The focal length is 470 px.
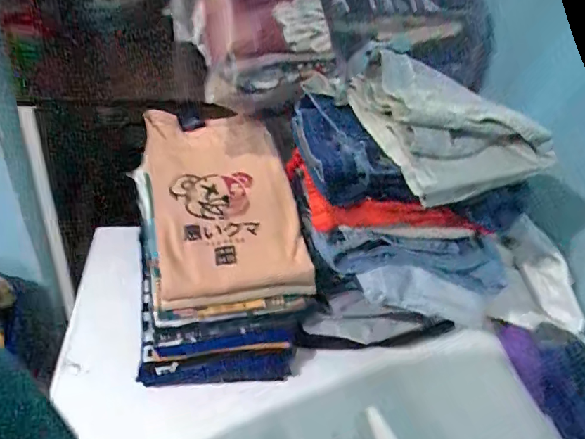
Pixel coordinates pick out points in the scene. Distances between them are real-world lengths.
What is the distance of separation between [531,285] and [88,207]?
0.738m

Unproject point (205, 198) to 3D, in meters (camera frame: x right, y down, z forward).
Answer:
(-0.107, -0.025, 0.576)

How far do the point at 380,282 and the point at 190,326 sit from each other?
0.808 feet

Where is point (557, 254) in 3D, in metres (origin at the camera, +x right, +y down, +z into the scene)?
(0.410, 0.054, 0.726)

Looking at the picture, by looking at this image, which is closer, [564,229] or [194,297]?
[194,297]

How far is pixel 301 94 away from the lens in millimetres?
642

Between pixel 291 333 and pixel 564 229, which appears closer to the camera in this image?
pixel 291 333

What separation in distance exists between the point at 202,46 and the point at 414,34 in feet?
1.152

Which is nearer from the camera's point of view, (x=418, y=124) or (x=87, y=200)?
(x=418, y=124)

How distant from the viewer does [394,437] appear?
0.576 metres

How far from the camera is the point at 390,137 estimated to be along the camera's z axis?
51.3 cm

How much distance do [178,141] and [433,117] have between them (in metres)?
0.339

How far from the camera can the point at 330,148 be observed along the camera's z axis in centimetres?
54.7

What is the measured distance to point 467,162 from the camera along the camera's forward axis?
19.97 inches

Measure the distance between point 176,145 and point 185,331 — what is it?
0.809 ft

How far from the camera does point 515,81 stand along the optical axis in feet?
2.614

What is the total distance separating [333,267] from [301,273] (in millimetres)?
53

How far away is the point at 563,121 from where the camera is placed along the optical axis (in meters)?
0.795

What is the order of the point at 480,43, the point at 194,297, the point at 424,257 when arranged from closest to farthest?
the point at 194,297 < the point at 424,257 < the point at 480,43

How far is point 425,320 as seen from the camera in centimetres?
67.4

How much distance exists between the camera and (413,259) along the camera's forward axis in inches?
23.59

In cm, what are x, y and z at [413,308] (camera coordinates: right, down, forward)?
(15.2, 11.2, 59.3)

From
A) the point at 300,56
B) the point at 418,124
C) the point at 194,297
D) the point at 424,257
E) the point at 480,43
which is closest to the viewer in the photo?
the point at 418,124
